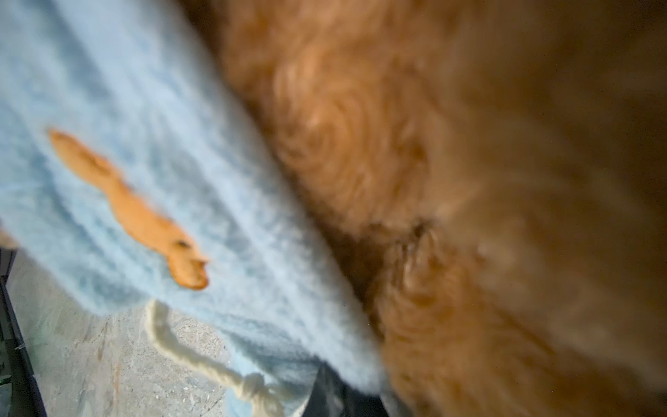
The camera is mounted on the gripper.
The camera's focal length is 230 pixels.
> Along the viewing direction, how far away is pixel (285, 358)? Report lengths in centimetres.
8.8 centimetres.
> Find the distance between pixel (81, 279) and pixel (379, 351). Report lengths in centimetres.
9.6 centimetres.
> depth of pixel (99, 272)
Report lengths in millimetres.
74 millimetres.
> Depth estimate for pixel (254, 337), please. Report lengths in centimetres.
8.4 centimetres.
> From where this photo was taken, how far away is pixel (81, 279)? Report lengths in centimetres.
7.6 centimetres.
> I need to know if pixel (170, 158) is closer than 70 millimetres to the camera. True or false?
True.
